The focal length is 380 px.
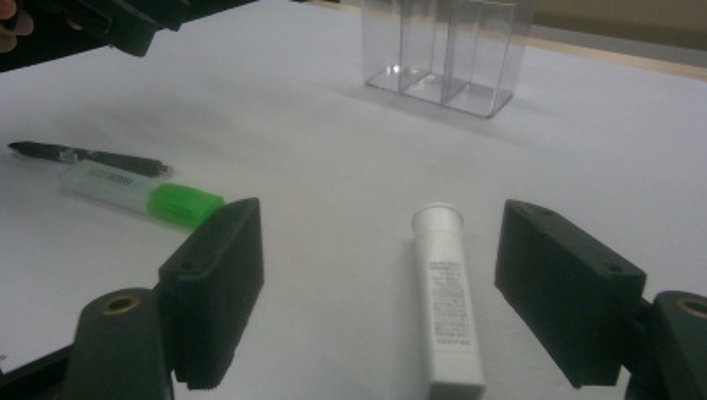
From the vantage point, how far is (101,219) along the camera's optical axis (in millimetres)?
233

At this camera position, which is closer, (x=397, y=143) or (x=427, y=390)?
(x=427, y=390)

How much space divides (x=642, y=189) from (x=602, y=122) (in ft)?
0.276

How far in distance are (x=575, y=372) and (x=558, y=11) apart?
1781 millimetres

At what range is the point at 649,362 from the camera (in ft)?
0.217

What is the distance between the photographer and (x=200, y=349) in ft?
0.217

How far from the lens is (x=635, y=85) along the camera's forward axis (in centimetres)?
35.0

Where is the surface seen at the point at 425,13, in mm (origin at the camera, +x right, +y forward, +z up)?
(55, 290, 142)

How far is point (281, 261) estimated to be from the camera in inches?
8.04

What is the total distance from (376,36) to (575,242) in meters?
0.290

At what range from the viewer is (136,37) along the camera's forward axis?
0.679 feet

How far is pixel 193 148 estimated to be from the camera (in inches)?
11.45

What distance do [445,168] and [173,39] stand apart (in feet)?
1.343

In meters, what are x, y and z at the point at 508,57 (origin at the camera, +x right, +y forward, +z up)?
(0.113, 0.281, 0.104)

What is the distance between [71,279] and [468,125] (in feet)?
0.923

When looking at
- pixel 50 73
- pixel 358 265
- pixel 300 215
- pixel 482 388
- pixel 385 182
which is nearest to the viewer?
pixel 482 388

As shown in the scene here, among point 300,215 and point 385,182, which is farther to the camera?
point 385,182

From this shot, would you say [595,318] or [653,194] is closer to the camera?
[595,318]

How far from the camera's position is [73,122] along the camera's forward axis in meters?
0.327

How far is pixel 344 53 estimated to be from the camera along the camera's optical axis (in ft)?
1.415

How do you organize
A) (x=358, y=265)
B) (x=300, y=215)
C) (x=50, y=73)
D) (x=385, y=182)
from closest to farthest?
(x=358, y=265) < (x=300, y=215) < (x=385, y=182) < (x=50, y=73)

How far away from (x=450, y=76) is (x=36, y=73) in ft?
1.455

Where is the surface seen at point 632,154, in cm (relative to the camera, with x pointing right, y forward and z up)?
(19.3, 26.8, 3.2)
